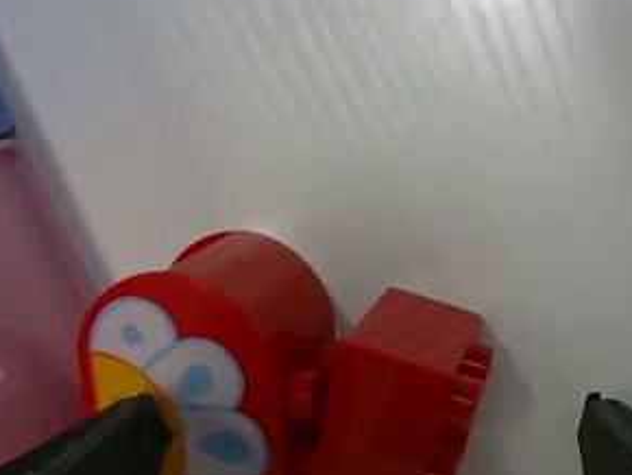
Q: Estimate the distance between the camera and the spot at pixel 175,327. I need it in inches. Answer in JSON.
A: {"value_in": 5.8}
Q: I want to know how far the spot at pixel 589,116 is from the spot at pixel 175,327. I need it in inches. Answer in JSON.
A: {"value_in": 3.1}
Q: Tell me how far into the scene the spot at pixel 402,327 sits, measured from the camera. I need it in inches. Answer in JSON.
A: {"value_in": 5.8}
